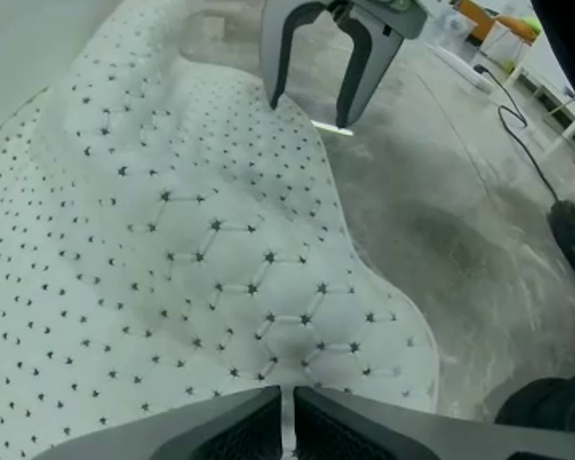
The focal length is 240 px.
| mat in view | yes |
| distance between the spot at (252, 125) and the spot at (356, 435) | 23 centimetres |
